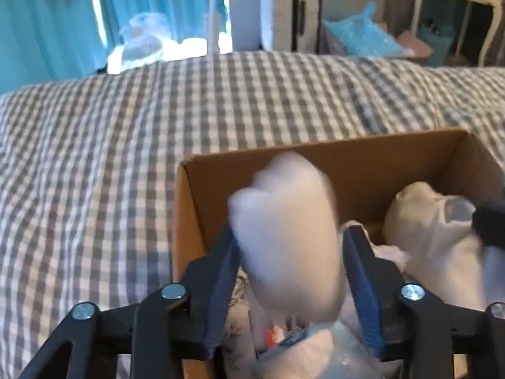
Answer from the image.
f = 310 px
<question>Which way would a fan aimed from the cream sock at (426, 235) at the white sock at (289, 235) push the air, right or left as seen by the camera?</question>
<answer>left</answer>
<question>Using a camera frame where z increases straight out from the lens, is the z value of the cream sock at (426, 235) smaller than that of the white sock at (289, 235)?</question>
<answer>no</answer>
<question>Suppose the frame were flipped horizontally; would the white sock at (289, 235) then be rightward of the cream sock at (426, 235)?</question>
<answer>yes</answer>
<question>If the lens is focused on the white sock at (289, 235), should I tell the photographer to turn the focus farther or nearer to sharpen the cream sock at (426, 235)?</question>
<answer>farther</answer>
